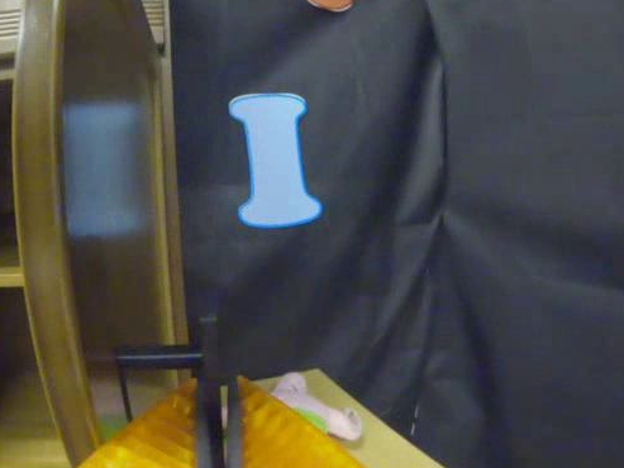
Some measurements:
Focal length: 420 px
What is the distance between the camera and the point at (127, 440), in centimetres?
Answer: 9.1 centimeters.
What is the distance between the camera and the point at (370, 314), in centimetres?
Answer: 93.0 centimeters.
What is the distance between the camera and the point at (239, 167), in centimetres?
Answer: 74.7 centimeters.
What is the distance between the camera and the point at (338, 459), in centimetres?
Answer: 9.0 centimeters.
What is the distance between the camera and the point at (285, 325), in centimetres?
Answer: 82.6 centimeters.
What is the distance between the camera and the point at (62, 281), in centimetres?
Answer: 9.8 centimeters.
